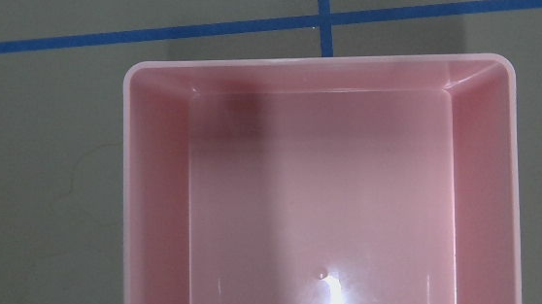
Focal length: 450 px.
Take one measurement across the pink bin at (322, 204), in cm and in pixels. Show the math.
Actual size ≈ 24.5 cm
Edge pixels: (125, 205), (518, 205)
Size in the image = 518 − 125 = 393 px
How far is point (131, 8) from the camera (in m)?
0.396
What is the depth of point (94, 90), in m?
0.396
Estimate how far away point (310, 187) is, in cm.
37.9
